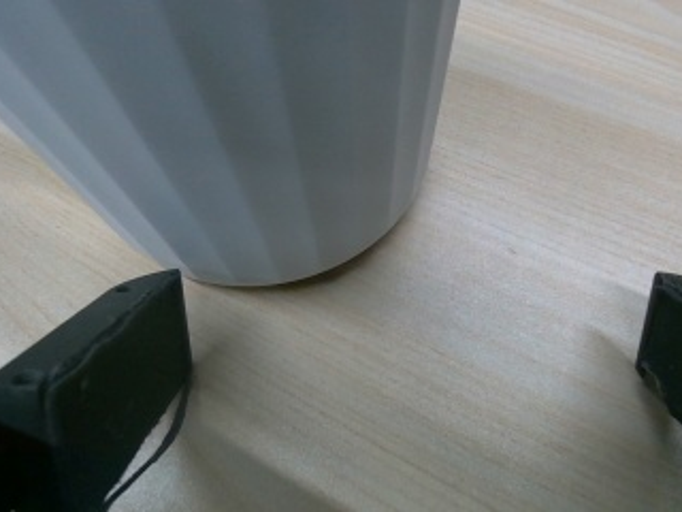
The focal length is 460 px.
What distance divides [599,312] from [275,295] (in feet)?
0.240

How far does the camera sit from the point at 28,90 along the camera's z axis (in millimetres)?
54

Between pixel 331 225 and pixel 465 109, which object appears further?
pixel 465 109

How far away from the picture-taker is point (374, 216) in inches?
3.67

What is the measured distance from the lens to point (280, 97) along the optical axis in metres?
0.057

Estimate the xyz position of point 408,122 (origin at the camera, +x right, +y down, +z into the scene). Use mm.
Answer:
(12, -23, 78)

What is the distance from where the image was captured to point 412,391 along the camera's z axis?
95 millimetres

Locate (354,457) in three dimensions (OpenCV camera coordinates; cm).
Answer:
(0.3, 3.9, 9.0)

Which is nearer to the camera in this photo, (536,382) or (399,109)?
(399,109)

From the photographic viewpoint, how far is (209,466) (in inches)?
3.59

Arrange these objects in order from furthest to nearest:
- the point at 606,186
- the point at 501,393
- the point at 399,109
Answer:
the point at 606,186 > the point at 501,393 > the point at 399,109

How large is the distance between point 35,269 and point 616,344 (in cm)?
13.4

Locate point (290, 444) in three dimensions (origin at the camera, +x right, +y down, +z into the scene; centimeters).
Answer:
(-1.0, 3.7, 9.2)

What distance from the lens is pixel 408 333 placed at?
3.97 inches

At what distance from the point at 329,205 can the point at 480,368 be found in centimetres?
4.8

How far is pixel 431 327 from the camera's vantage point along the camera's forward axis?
0.101m

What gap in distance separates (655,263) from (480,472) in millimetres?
65

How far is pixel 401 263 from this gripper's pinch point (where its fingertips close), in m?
0.006

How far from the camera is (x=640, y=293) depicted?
0.333 ft

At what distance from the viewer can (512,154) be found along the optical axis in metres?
0.122

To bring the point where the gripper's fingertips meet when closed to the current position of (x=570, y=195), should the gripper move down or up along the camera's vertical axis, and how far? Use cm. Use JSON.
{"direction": "up", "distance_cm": 2.2}

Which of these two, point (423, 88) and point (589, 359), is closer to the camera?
point (423, 88)

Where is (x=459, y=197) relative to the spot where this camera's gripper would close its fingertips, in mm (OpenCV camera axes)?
(14, -21, 5)

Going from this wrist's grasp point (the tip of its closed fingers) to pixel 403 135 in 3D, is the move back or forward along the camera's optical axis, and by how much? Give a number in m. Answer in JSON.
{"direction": "back", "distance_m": 0.032}

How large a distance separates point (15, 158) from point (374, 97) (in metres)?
0.112

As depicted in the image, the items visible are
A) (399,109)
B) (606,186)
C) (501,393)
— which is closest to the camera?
(399,109)

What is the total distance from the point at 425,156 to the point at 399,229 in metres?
0.020
